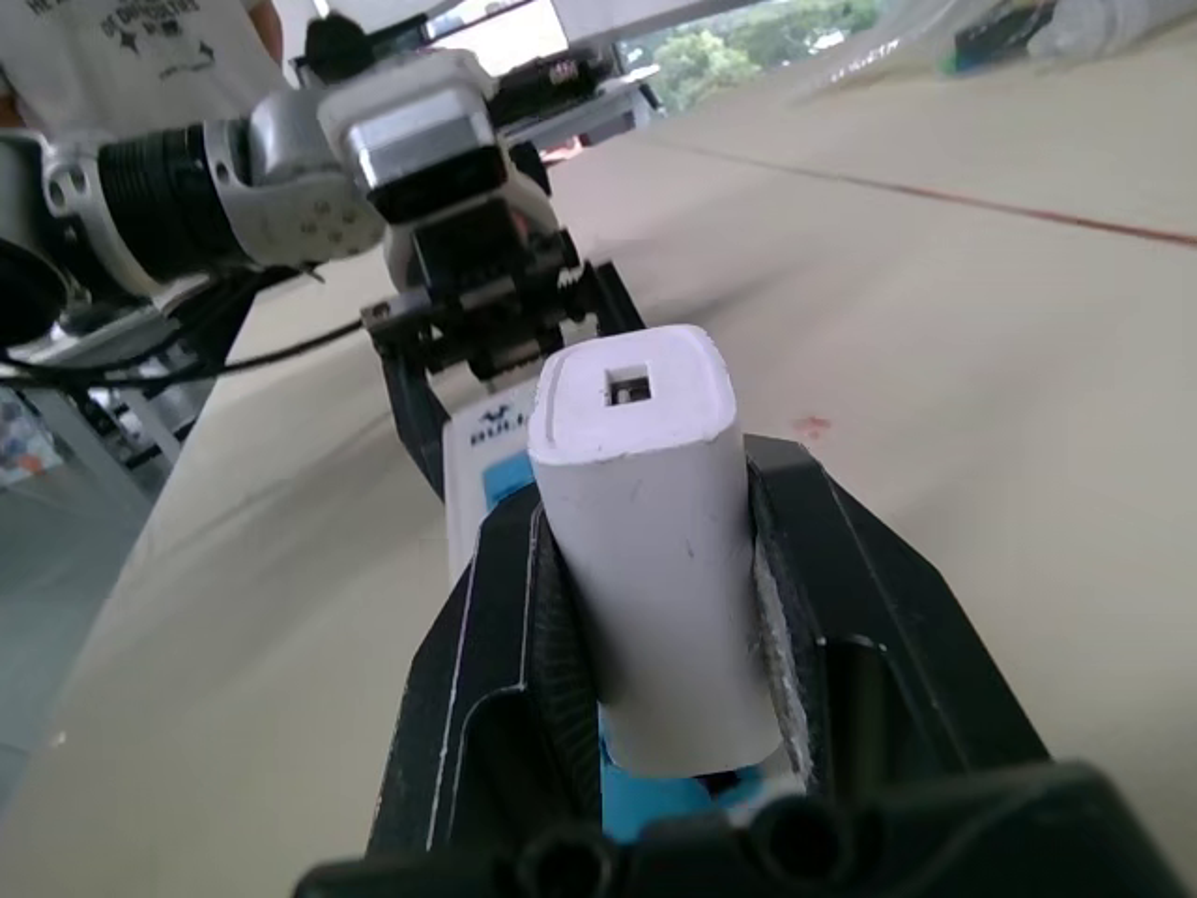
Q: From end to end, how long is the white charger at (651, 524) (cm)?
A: 5.4cm.
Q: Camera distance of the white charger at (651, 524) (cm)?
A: 7.3cm.
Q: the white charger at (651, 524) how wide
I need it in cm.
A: 1.9cm.
